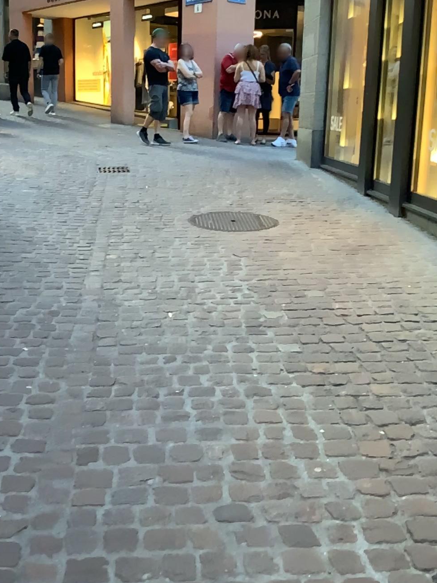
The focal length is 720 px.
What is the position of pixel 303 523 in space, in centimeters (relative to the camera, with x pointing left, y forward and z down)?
(-23, 203, 63)

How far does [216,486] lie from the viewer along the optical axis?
2184 millimetres

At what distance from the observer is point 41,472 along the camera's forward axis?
221 centimetres

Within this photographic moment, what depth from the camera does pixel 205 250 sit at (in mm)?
4725

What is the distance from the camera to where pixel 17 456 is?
2.29 m

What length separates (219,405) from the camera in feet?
8.87

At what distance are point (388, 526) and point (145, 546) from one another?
661 mm

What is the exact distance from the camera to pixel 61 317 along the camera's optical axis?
3.49 metres

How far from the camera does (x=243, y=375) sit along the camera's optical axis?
9.71ft

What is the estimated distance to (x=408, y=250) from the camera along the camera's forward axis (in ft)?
15.7

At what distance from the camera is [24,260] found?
14.4ft

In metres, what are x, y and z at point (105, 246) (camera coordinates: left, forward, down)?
(0.76, 4.77, -0.30)

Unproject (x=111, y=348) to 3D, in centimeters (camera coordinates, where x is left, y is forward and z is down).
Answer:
(47, 318, 25)

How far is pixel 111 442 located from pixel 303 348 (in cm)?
112
